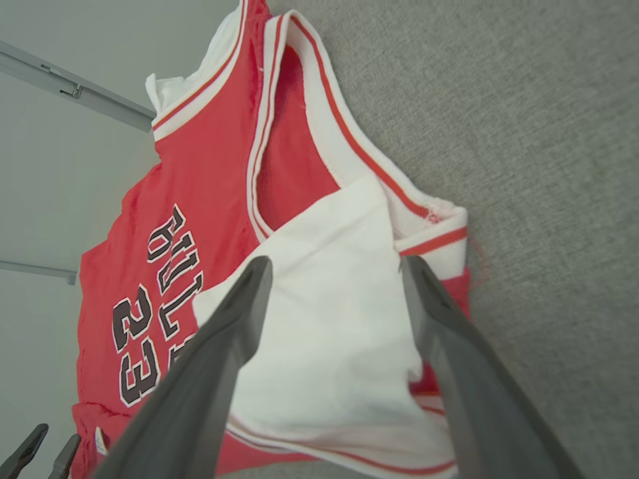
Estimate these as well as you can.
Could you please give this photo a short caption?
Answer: Gripper above a red sports jersey
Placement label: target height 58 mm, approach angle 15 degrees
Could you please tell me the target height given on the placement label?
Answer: 58 mm
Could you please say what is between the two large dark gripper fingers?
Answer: A piece of white fabric is between the two large gripper fingers.
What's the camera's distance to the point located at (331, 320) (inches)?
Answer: 5.0
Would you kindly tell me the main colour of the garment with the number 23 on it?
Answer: The garment is mainly red.
